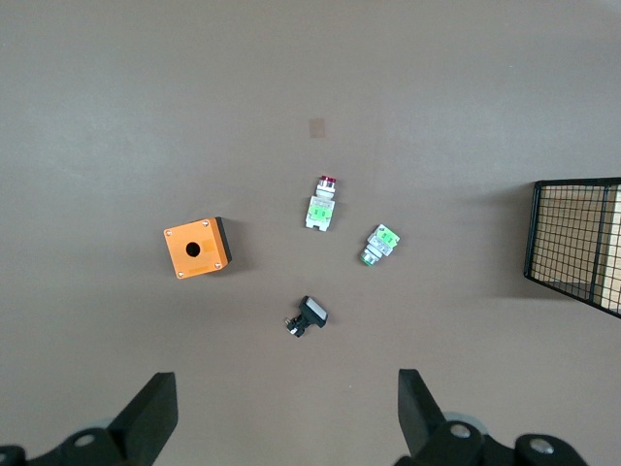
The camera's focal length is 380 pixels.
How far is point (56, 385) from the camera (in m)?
0.655
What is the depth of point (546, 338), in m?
0.623
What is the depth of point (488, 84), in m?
0.573
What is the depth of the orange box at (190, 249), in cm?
56.0
